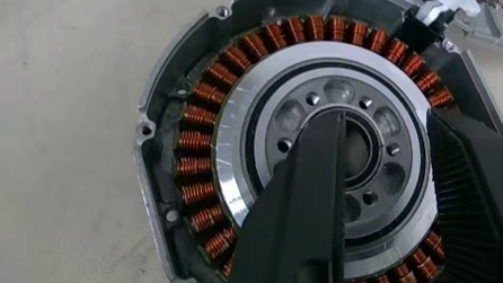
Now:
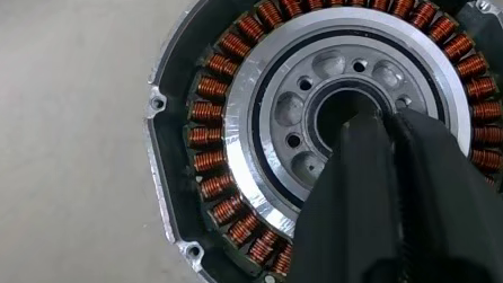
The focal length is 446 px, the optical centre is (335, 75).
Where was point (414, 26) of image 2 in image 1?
[390, 61]
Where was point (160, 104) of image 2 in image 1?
[147, 131]
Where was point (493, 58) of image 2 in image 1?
[456, 91]
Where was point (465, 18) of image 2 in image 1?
[429, 56]
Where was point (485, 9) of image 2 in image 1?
[449, 49]
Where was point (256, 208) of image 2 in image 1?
hidden
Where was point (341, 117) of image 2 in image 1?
hidden
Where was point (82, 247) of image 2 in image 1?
out of view
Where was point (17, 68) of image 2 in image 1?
out of view
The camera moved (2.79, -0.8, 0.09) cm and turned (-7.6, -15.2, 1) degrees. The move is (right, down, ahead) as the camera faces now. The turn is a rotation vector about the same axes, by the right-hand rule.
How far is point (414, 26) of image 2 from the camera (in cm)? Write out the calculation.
Match in image 1: (390, 61)
Lens distortion: small
Corrected for the turn = (390, 61) rotated by (7.6, 15.2, -1) degrees = (518, -5)
Disparity in x = 518 - 414 = 104 px
Pixels from centre = 518 - 335 = 183 px
Depth = (focal length * move right - pixels from centre * move ahead) / disparity = (446 * 2.79 - 183 * 0.09) / 104 = (1244.34 - 16.47) / 104 = 1227.87 / 104 = 11.8 cm
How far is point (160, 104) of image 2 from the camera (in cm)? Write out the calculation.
Match in image 1: (147, 131)
Lens distortion: small
Corrected for the turn = (147, 131) rotated by (7.6, 15.2, -1) degrees = (276, 71)
Disparity in x = 276 - 160 = 116 px
Pixels from centre = 276 - 335 = -59 px
Depth = (focal length * move right - pixels from centre * move ahead) / disparity = (446 * 2.79 - (-59) * 0.09) / 116 = (1244.34 - (-5.31)) / 116 = 1249.65 / 116 = 10.8 cm
